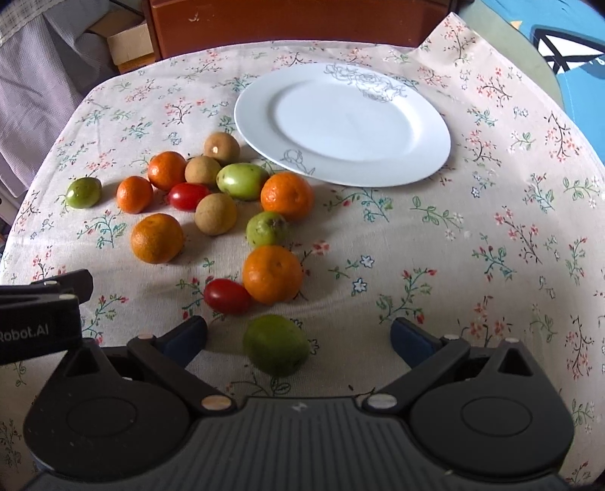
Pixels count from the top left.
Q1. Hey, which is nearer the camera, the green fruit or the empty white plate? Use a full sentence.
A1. Between the empty white plate and the green fruit, the nearer to the camera turns out to be the green fruit.

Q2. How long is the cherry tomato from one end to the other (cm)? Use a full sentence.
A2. A ruler laid along the cherry tomato would read about 2.8 cm.

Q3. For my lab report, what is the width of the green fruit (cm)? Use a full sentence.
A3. To grasp the green fruit, the gripper must open about 3.2 cm.

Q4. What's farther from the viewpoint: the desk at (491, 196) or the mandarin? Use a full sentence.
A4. Of the desk and the mandarin, the one with the larger depth is the desk.

